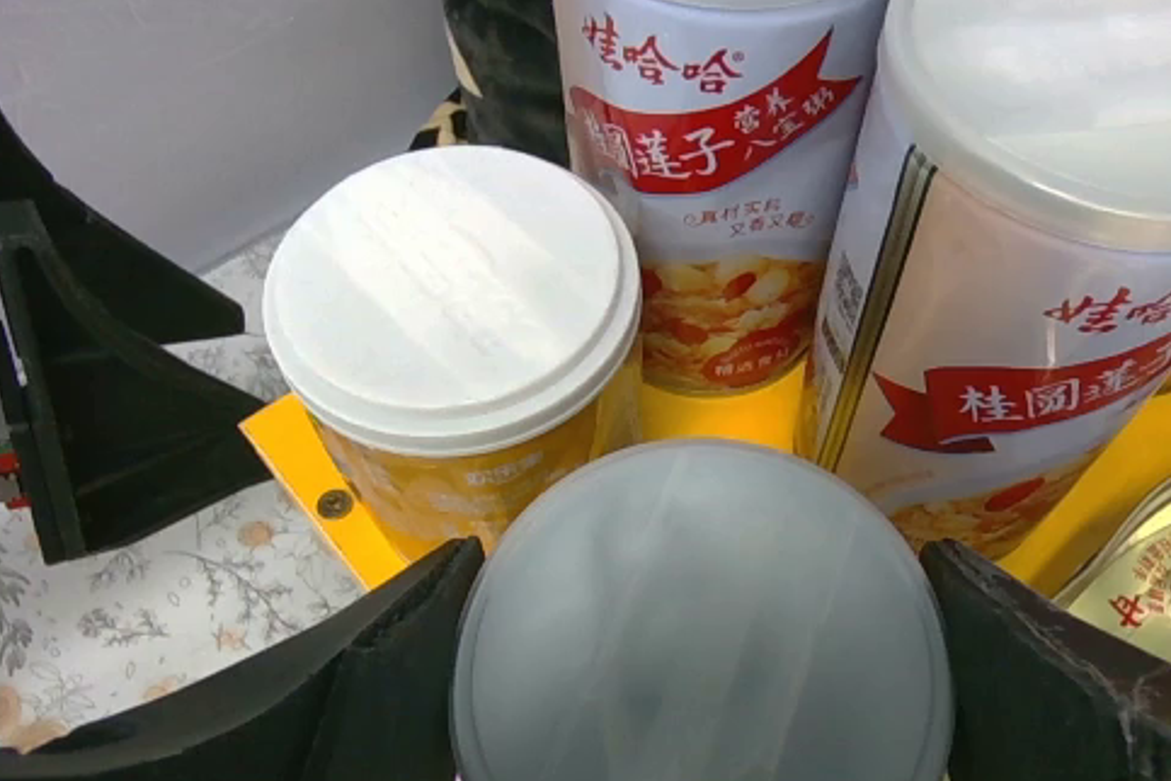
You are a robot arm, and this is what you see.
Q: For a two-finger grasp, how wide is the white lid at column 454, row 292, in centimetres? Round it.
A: Best guess: 6 centimetres.
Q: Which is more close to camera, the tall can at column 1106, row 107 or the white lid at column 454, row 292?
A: The nearer one is the tall can.
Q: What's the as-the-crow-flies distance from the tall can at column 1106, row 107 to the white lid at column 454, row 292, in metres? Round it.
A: Somewhere around 0.11 metres.
